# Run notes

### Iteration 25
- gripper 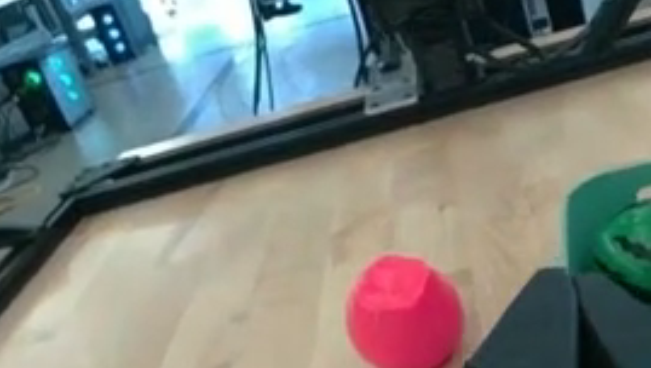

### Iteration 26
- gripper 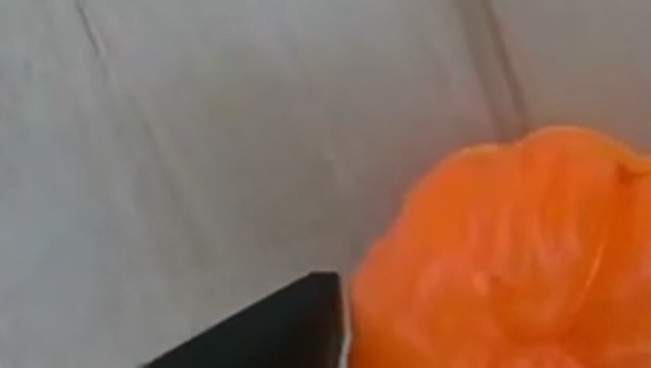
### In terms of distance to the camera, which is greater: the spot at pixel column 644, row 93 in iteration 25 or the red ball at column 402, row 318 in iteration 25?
the spot at pixel column 644, row 93 in iteration 25

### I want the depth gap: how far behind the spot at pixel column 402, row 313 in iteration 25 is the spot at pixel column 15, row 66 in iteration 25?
around 4.409m

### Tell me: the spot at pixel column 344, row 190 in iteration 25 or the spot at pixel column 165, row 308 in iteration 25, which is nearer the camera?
the spot at pixel column 165, row 308 in iteration 25

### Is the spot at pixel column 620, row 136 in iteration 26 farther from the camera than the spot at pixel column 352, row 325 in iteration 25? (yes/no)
no

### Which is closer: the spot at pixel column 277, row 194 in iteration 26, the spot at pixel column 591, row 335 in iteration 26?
the spot at pixel column 591, row 335 in iteration 26

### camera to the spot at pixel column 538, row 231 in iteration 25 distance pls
around 0.471m

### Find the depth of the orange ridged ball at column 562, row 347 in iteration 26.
around 0.077m

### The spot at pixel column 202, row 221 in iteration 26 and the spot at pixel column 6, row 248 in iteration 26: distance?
around 0.029m

